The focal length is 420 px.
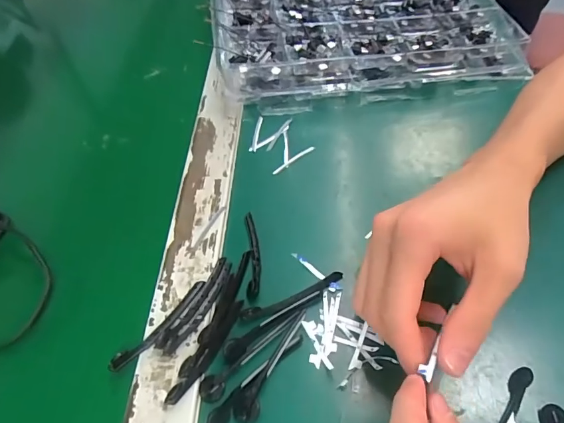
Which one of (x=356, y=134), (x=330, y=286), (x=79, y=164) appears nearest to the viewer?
(x=330, y=286)

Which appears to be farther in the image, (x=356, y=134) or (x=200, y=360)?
(x=356, y=134)

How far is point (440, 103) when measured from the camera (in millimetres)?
405

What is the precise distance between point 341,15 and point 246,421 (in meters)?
0.403

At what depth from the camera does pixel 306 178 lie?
0.352 m

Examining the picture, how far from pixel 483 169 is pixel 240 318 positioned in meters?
0.180

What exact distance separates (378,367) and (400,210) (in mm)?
98

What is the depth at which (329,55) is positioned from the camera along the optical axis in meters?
0.407

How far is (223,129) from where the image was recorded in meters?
0.393

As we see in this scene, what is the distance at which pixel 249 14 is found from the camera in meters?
0.474

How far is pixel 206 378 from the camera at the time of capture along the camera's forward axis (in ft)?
0.831

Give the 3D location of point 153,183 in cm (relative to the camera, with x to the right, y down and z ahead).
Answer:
(-40.4, -8.8, 141.6)

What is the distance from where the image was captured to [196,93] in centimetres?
120.4

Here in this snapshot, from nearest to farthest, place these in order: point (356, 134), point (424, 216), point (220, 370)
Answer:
point (424, 216), point (220, 370), point (356, 134)

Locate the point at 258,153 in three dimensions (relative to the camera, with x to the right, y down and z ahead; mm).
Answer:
(-19, -50, 375)

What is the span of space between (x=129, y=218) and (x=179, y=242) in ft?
3.946

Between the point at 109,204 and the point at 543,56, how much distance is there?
52.35 inches

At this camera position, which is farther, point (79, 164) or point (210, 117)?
point (79, 164)

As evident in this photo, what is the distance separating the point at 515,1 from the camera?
0.810m

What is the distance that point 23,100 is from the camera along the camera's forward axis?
3.702ft

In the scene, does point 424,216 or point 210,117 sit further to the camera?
point 210,117

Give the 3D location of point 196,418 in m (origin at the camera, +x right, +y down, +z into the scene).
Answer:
(-0.048, 0.118, 0.243)
